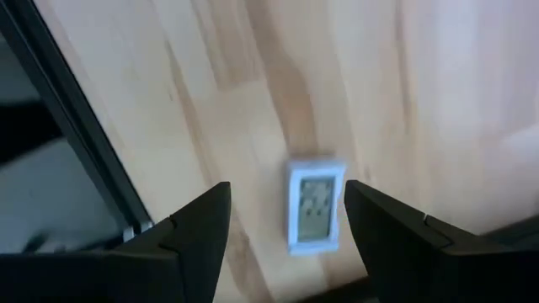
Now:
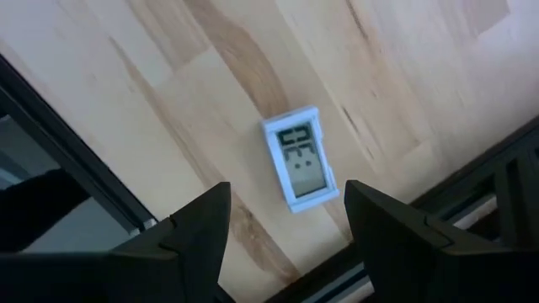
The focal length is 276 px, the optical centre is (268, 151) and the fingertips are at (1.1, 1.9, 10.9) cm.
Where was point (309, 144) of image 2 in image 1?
[325, 196]
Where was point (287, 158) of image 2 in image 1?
[302, 203]
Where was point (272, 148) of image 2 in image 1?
[292, 189]
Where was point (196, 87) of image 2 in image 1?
[235, 111]
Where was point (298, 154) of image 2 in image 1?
[313, 202]
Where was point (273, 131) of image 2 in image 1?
[298, 176]
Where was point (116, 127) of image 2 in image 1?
[141, 124]
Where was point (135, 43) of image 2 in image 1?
[188, 51]
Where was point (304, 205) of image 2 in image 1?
[303, 251]
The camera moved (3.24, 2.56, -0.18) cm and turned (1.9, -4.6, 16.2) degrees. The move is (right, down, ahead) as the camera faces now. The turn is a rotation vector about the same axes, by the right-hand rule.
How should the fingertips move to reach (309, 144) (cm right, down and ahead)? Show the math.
Match in image 1: (325, 196)
Lens distortion: small
Without the rotation = (325, 196) rotated by (-1.9, 4.6, -16.2) degrees = (361, 185)
Shift in x = 361 - 309 = 52 px
Pixels from centre = 361 - 268 = 93 px
Depth = (focal length * move right - pixels from centre * move ahead) / shift = (276 * 3.24 - 93 * (-0.18)) / 52 = (894.24 - (-16.74)) / 52 = 910.98 / 52 = 17.5 cm
Right of the camera = (x - centre x) * depth / focal length = (309 - 268) * 17.5 / 276 = 2.6 cm
Down from the camera = (y - centre y) * depth / focal length = (144 - 151) * 17.5 / 276 = -0.4 cm
From the fingertips = (right, down, depth) - fingertips = (2.6, -0.4, 17.5) - (1.1, 1.9, 10.9) = (1.5, -2.3, 6.6) cm
Would the fingertips close on that exact spot? no
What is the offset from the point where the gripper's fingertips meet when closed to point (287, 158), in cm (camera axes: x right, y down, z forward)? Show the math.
Match in image 1: (302, 203)
Lens distortion: small
Without the rotation = (302, 203) rotated by (-1.9, 4.6, -16.2) degrees = (340, 198)
Shift in x = 340 - 287 = 53 px
Pixels from centre = 340 - 268 = 72 px
Depth = (focal length * move right - pixels from centre * move ahead) / shift = (276 * 3.24 - 72 * (-0.18)) / 53 = (894.24 - (-12.96)) / 53 = 907.2 / 53 = 17.1 cm
Right of the camera = (x - centre x) * depth / focal length = (287 - 268) * 17.1 / 276 = 1.2 cm
Down from the camera = (y - centre y) * depth / focal length = (158 - 151) * 17.1 / 276 = 0.4 cm
From the fingertips = (right, down, depth) - fingertips = (1.2, 0.4, 17.1) - (1.1, 1.9, 10.9) = (0.1, -1.5, 6.2) cm
Would the fingertips close on that exact spot? no
